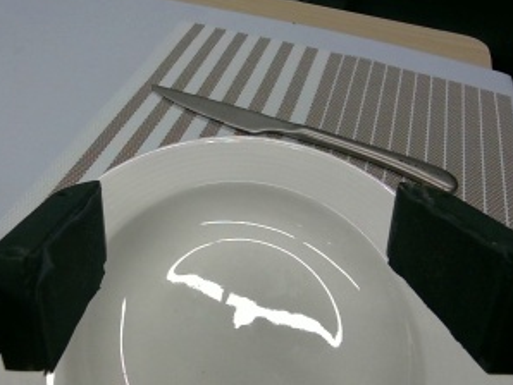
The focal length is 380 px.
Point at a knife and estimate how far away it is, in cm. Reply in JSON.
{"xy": [298, 131], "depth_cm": 27.3}
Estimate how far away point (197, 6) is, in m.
0.399
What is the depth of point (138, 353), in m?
0.174
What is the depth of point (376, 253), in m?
0.186
